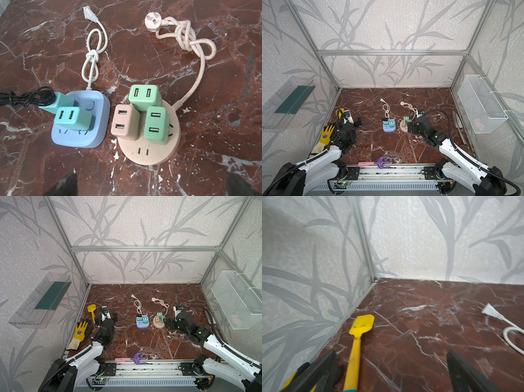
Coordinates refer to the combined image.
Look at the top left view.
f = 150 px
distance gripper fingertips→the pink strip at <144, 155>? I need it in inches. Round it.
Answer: The separation between the fingertips and the pink strip at <144, 155> measures 5 in.
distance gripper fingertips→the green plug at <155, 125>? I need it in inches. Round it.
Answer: The separation between the fingertips and the green plug at <155, 125> measures 4 in.
